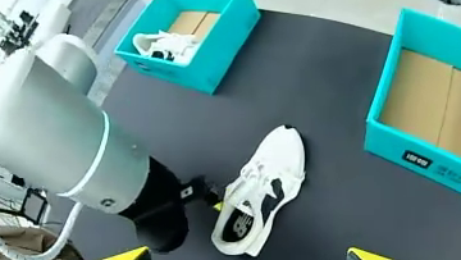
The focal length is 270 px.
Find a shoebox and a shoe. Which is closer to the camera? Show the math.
Shoebox: pixel (211, 12), depth ~ 83.7 cm
Shoe: pixel (269, 182), depth ~ 50.6 cm
Depths: 50.6 < 83.7
Closer to the camera: shoe
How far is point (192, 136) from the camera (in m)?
0.703
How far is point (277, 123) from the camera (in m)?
0.626
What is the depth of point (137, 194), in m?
0.271
